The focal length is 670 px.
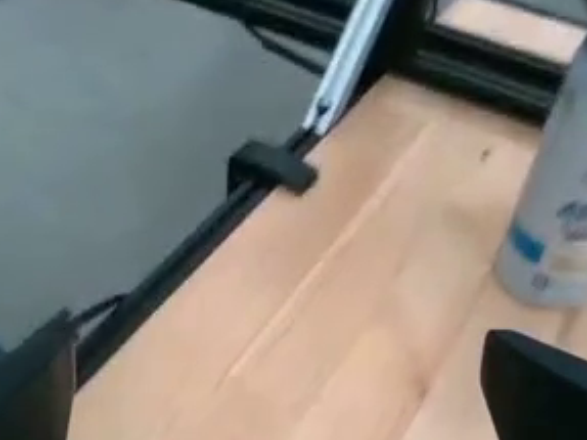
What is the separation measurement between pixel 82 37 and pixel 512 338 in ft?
7.357

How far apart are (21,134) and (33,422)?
1.822 m

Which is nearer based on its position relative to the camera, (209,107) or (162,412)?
(162,412)

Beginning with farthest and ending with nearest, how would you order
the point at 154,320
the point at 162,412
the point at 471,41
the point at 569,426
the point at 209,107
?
the point at 209,107, the point at 471,41, the point at 154,320, the point at 162,412, the point at 569,426

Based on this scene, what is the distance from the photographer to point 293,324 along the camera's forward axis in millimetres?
375

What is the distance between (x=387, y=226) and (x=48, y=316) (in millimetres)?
1071

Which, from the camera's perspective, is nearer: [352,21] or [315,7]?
[352,21]

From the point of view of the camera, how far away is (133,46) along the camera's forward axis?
211.6cm

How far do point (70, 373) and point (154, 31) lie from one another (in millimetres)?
2231

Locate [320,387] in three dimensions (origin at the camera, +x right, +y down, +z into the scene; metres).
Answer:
(0.013, 0.088, 0.347)

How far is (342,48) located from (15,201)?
4.197 feet

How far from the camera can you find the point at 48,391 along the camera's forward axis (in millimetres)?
89

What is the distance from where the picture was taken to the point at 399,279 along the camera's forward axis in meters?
0.408

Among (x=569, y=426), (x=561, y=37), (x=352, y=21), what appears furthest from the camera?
(x=561, y=37)

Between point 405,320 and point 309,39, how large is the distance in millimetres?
305

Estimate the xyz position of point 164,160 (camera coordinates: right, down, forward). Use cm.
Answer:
(-34.2, -15.5, 171.7)

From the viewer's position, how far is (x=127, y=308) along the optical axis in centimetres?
37.0

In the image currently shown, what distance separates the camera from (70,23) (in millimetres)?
2189

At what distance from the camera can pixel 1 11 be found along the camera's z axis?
2207 mm

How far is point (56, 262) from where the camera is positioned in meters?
1.431

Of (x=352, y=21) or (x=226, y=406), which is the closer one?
(x=226, y=406)

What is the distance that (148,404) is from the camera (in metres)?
0.329

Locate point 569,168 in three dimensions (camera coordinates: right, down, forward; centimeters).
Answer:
(13.5, -2.5, 33.9)
